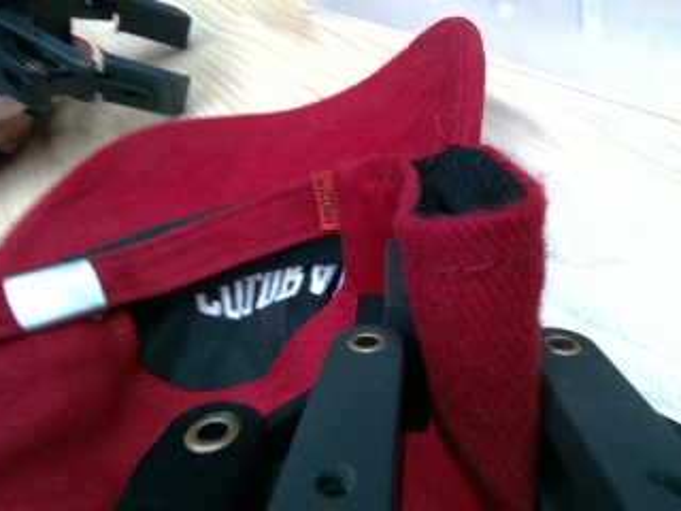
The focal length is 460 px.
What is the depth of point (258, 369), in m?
0.155
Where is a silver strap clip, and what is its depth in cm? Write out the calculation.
Pixel: (52, 294)
Opposite edges: (47, 268), (62, 322)
Size in the image = √((62 - 47)² + (322 - 268)²) = 56 px
Physical size ≈ 1.8 cm
Distance from the camera = focal length · physical size / size in the image = 460 · 1.8 / 56 = 14.8 cm
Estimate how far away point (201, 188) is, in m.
0.206
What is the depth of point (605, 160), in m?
0.173
